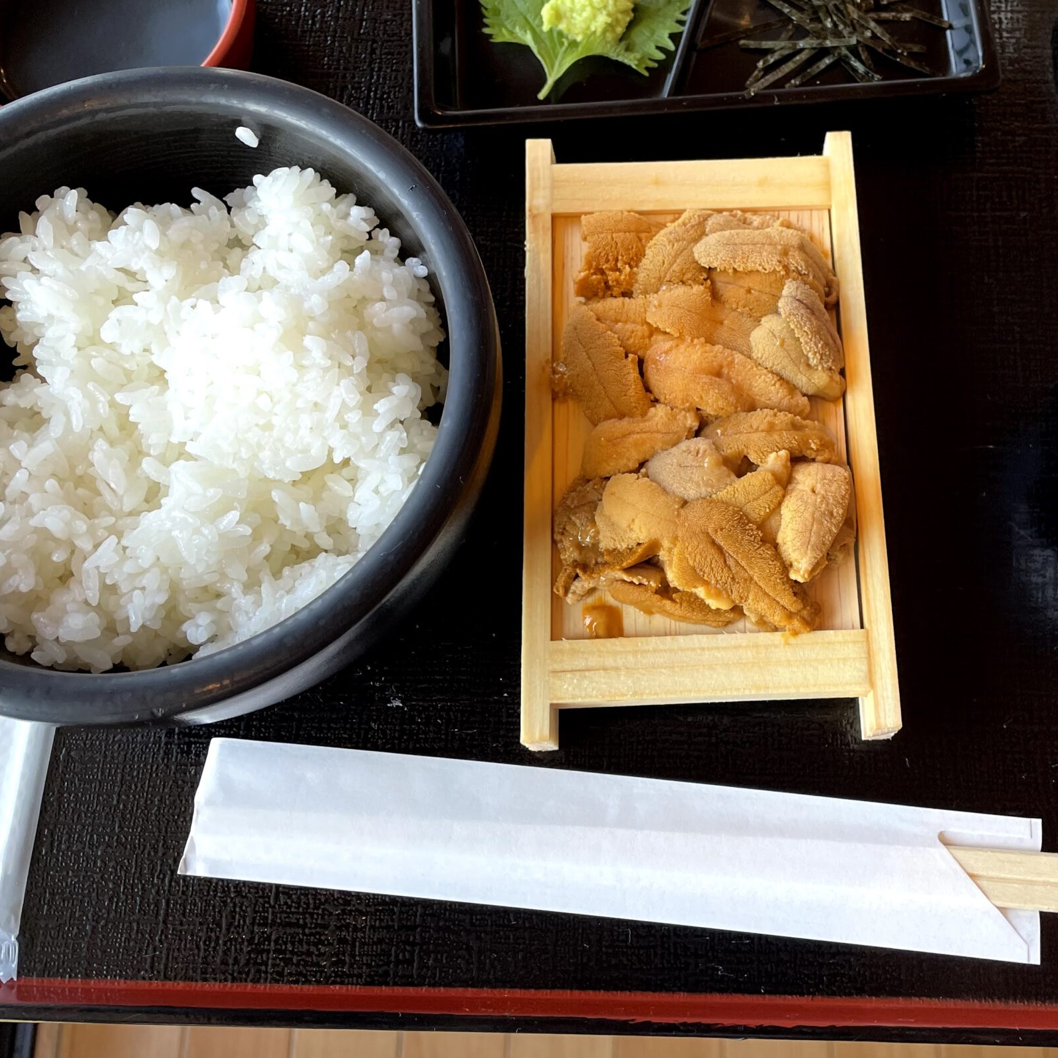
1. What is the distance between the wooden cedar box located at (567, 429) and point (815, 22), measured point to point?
143 millimetres
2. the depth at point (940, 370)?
336 millimetres
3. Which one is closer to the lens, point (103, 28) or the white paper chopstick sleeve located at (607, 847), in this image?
The white paper chopstick sleeve located at (607, 847)
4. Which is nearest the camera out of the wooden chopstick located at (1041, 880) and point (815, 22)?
The wooden chopstick located at (1041, 880)
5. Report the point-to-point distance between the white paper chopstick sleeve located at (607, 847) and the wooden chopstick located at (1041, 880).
96 millimetres
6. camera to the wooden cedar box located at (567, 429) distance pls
306 millimetres
